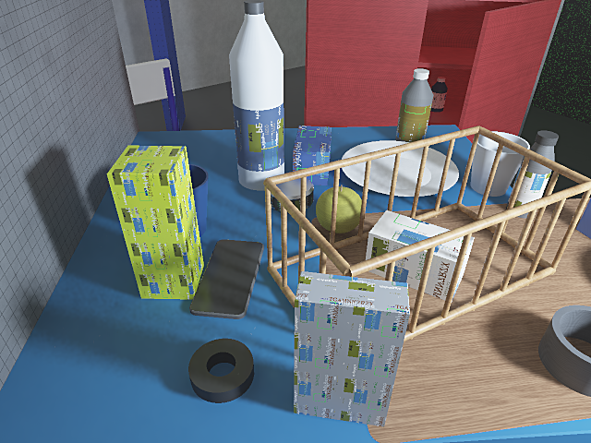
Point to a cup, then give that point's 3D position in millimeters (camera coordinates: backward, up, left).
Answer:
(503,168), at (-763, 92, -360)

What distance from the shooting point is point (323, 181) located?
82.9 centimetres

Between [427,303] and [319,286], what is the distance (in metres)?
0.270

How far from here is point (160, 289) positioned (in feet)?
1.906

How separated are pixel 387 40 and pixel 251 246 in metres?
1.180

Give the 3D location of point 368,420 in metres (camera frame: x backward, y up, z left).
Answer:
(-0.445, -0.201, -0.074)

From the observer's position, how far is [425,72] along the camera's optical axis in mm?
893

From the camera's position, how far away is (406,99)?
3.006 ft

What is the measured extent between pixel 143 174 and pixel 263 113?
0.305 m

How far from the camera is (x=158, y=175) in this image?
18.92 inches

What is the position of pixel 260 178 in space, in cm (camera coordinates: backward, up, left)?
(-80.4, 7.8, 6.3)

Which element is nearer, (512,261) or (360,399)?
(360,399)

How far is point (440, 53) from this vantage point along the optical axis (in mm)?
1687

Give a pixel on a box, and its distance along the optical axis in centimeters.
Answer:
[411,267], 59.3 centimeters

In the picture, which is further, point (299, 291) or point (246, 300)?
point (246, 300)

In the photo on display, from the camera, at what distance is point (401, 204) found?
0.784m

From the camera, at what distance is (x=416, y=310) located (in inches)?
20.08

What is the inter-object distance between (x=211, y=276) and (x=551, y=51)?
383.9 cm
